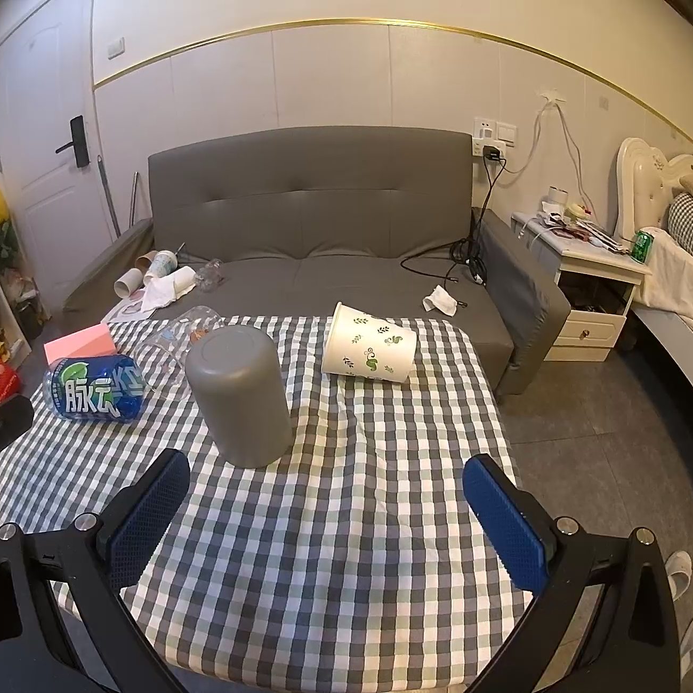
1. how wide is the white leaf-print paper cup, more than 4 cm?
yep
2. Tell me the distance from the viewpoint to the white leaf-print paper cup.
29.8 cm
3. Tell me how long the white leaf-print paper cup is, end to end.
8.3 cm
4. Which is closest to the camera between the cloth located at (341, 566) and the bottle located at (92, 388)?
the cloth
